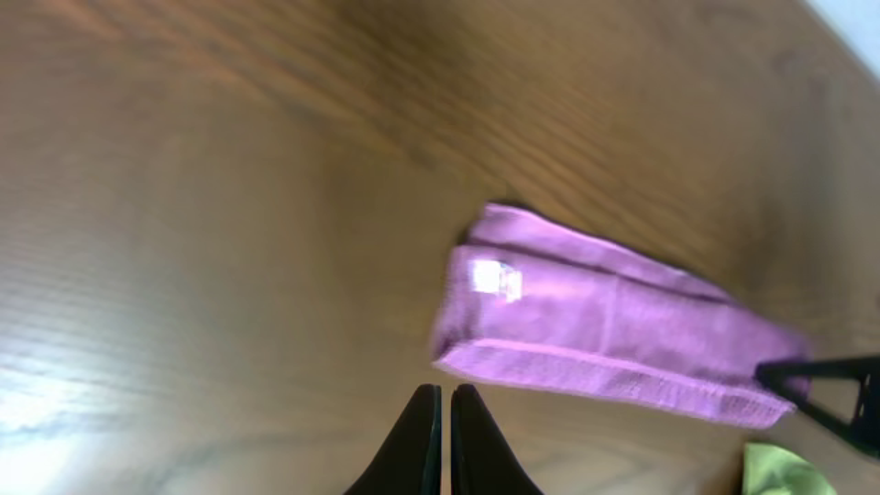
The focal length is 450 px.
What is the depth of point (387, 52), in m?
0.284
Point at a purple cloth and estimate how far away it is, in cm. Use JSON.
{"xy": [575, 318], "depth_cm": 35.4}
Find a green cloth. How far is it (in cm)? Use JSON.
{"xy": [780, 475], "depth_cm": 48.4}
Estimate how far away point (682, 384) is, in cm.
42.1
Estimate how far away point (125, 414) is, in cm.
22.9
